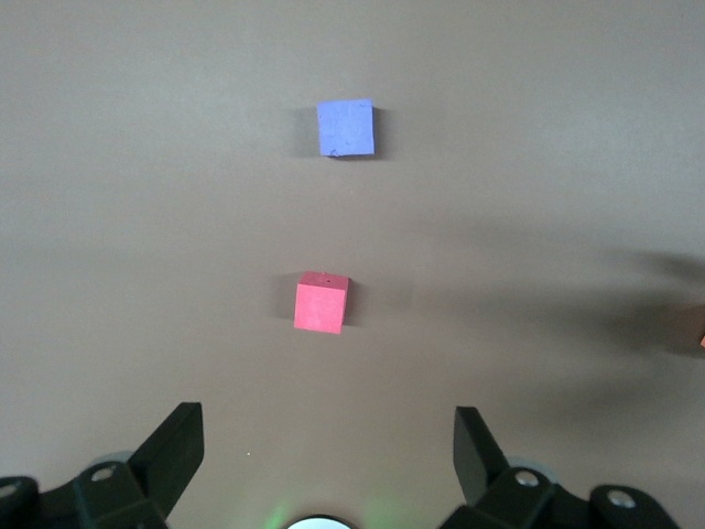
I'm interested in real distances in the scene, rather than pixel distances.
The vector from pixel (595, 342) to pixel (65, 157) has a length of 759 millimetres.
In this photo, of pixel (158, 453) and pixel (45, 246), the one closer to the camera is pixel (158, 453).
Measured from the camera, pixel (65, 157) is 559 millimetres away.
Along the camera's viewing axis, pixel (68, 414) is 656 millimetres out.
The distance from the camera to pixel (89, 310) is 612 millimetres.
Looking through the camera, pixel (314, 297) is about 530 millimetres away.
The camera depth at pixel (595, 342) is 589 millimetres.
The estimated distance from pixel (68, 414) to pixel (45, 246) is 266 millimetres.
